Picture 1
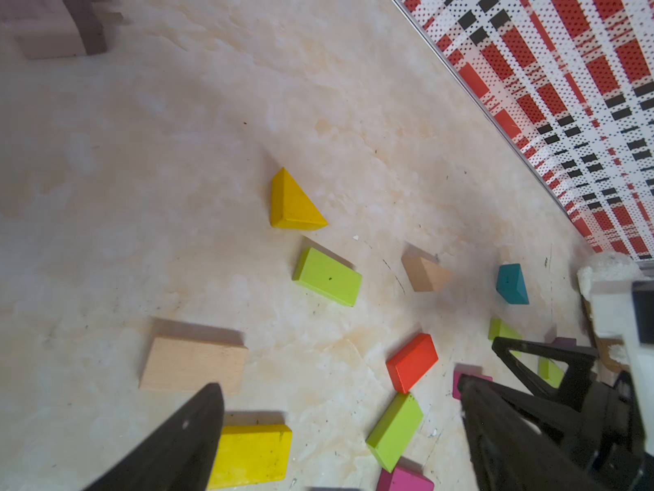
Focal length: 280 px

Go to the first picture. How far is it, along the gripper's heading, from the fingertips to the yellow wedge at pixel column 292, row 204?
approximately 0.145 meters
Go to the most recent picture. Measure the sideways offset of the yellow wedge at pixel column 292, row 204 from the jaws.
left 0.040 meters
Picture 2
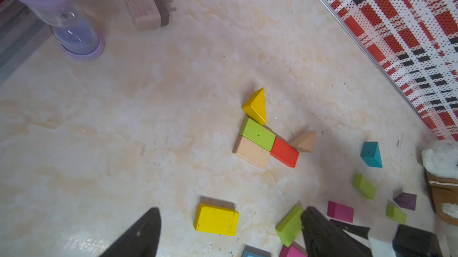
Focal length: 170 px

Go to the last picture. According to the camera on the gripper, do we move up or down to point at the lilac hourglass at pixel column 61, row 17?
up
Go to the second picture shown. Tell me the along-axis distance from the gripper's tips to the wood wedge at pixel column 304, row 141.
approximately 0.199 meters
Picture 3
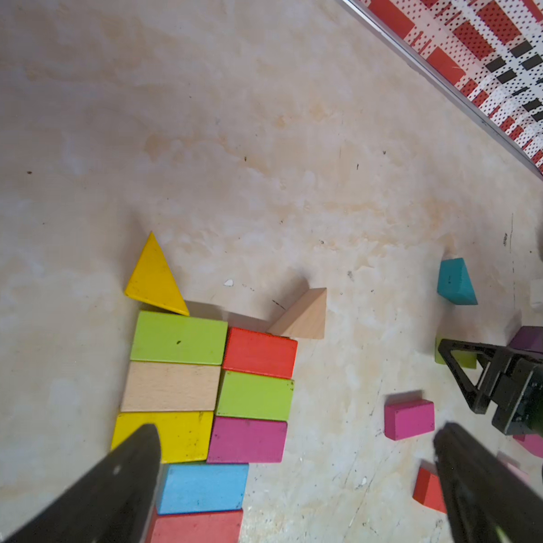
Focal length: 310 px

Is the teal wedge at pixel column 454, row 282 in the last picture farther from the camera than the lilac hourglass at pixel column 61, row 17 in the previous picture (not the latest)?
yes
